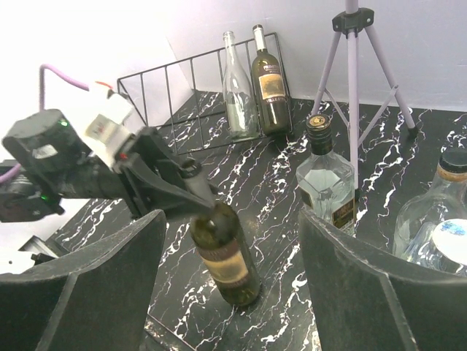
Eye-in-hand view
- How far forward is the wine bottle near (x=217, y=235), measured from the fingertips along where the gripper points?
A) 41 mm
B) 25 mm
C) 109 mm
D) 67 mm
- C)
- Tell me the along-axis distance from the gripper's tips to the black cap near (x=453, y=160).
A) 486 mm
B) 237 mm
C) 115 mm
- C)
- Is the wine bottle near (x=217, y=235) leftward or rightward of the gripper?
A) left
B) right
- A)
- If I wanted my jaws lined up with the black cap near (x=453, y=160), how far would I slide sideways?
A) left 220 mm
B) right 220 mm
- B)
